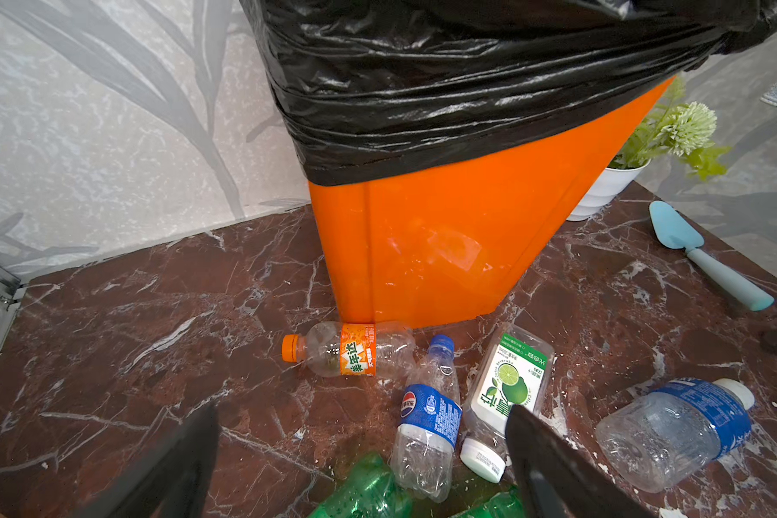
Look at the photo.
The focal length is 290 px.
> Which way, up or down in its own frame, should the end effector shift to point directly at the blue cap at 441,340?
down
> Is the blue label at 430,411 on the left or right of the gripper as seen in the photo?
right
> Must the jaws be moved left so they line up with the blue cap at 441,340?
no
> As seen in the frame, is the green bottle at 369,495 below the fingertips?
yes
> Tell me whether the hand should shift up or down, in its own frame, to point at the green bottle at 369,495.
down
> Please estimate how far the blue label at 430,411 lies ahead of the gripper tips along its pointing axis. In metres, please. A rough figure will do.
about 0.14 m
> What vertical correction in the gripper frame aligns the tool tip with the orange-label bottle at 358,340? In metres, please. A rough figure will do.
down by 0.14 m
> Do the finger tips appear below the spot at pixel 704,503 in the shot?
no
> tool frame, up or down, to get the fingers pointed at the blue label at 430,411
down
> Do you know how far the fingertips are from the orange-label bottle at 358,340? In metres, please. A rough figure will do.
about 0.24 m
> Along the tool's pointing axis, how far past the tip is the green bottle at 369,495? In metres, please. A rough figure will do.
about 0.08 m
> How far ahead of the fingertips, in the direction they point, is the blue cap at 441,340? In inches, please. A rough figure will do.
about 9 in
